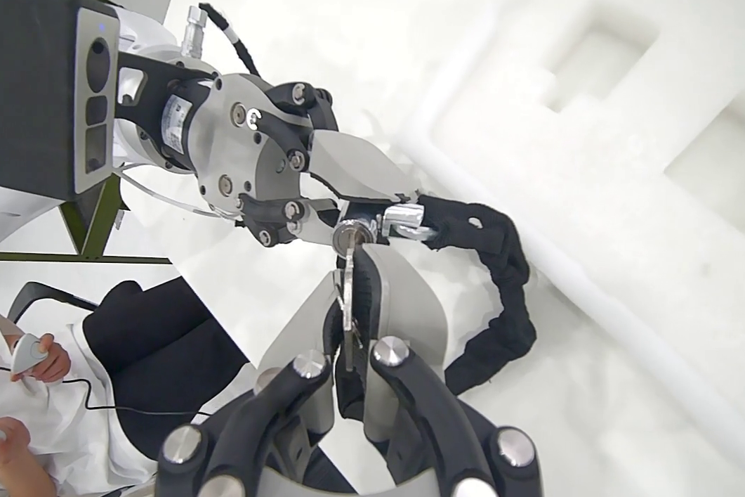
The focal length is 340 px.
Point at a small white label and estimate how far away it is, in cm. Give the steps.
Position in the image: (175, 110)
Endpoints: (170, 147), (179, 97)
Span in pixels = √((179 - 170)² + (147 - 97)²) = 51 px
Actual span ≈ 2.9 cm
Depth = focal length · actual span / span in pixels = 340 · 2.9 / 51 = 19.3 cm
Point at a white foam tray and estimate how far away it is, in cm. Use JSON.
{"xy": [635, 100], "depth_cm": 16.7}
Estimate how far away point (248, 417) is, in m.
0.074
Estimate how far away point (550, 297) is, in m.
0.222
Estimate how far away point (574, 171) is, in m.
0.183
